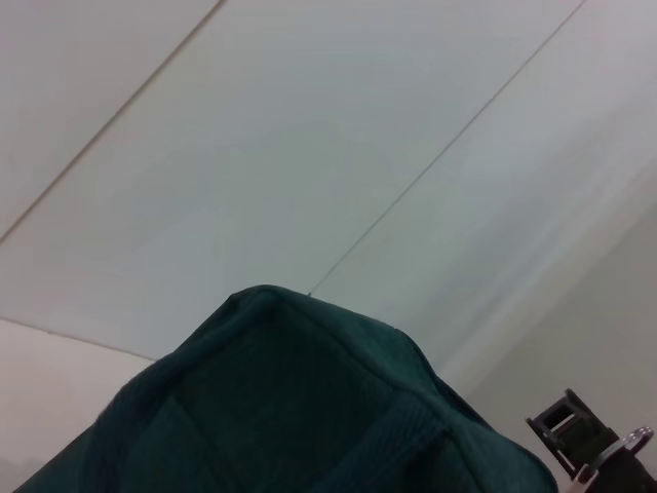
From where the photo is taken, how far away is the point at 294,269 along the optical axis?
677 millimetres

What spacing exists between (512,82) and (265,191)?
34.8 centimetres

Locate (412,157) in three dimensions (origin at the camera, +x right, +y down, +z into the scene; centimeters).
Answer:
(9.9, -10.1, 68.7)

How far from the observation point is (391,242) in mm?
786

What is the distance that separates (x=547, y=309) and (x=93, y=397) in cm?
143.7

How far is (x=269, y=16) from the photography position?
0.44 meters

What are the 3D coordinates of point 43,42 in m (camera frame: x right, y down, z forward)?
(-0.156, -0.116, 0.354)

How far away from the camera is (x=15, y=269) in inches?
17.38

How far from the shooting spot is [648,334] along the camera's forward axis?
5.431 ft

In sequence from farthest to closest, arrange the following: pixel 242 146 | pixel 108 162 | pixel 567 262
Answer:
1. pixel 567 262
2. pixel 242 146
3. pixel 108 162

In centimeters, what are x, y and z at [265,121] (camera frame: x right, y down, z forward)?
(-4.6, -10.3, 50.4)

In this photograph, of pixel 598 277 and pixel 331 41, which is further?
pixel 598 277

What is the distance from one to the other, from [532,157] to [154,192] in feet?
2.02

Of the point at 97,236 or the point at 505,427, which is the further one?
the point at 505,427

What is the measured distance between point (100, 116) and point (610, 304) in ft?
5.26

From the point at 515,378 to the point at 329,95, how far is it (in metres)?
1.38

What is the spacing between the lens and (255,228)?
0.58 meters

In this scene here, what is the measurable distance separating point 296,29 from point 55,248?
236mm

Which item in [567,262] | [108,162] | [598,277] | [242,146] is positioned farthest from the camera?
[598,277]

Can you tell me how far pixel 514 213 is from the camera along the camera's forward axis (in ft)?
3.32

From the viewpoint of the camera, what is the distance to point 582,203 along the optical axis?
4.043ft

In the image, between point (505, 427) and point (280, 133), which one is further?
point (505, 427)

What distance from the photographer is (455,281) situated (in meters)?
1.04
